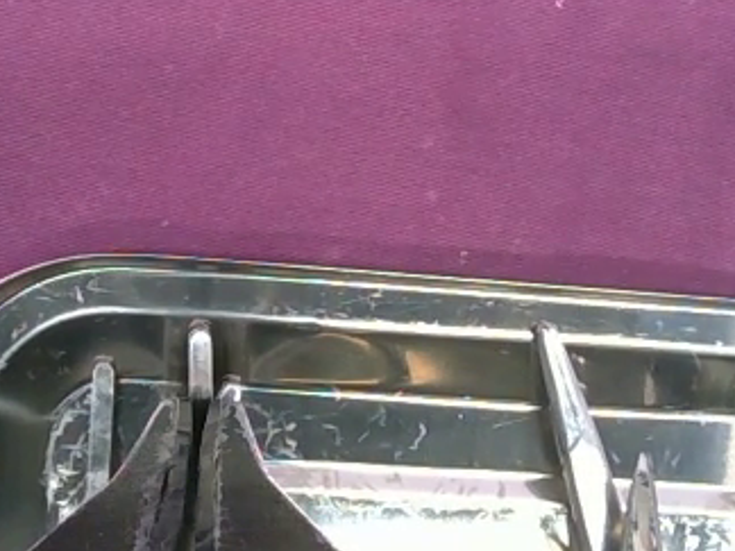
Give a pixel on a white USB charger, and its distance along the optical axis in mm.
This photo doesn't show any white USB charger.
Is the thin instrument at 198,345 nearer than 200 mm to the camera or not?
yes
